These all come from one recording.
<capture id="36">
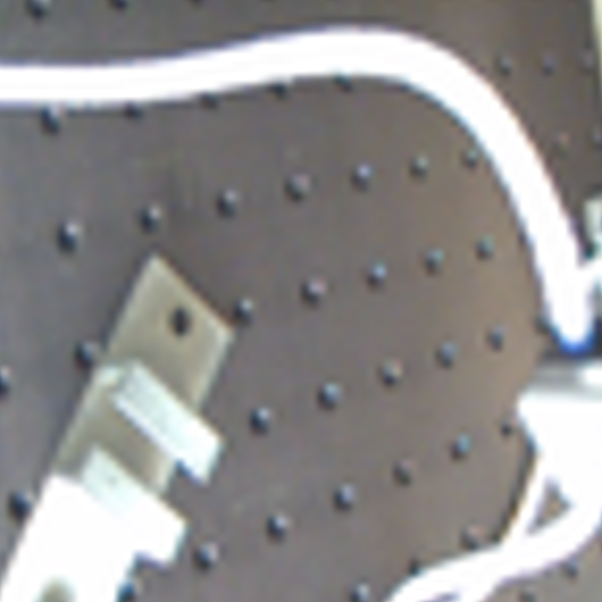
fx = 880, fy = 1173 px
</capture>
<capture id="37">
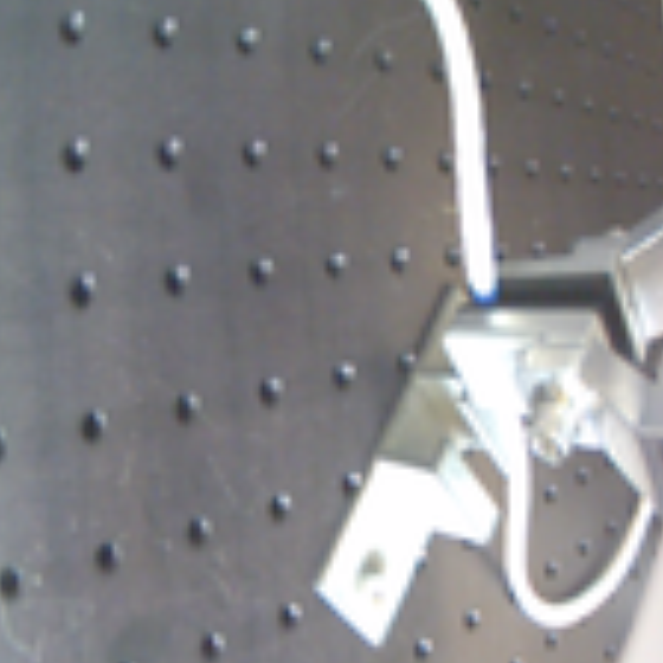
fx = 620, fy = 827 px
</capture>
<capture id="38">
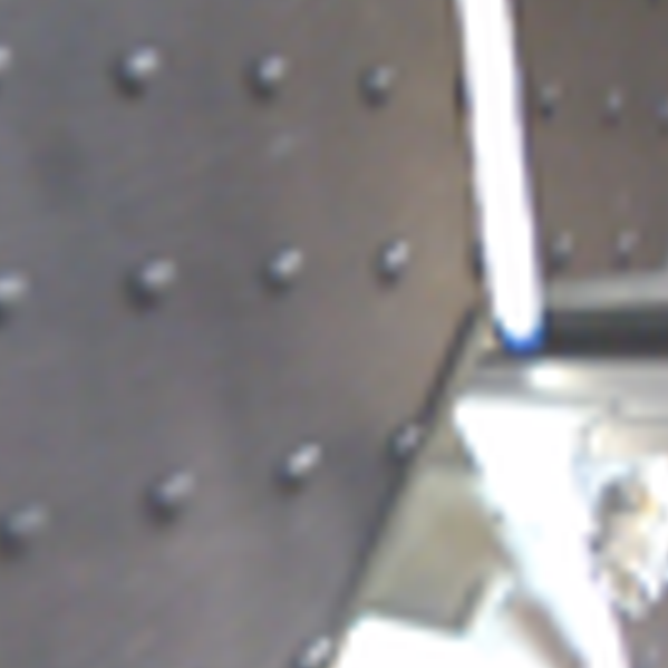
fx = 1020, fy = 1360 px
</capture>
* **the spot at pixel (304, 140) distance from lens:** 6.7 inches.
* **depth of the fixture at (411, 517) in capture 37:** 7.5 inches.
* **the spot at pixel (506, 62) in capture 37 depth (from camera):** 9.0 inches.
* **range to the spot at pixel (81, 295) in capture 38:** 5.7 inches.
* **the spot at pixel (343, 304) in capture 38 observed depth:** 6.9 inches.
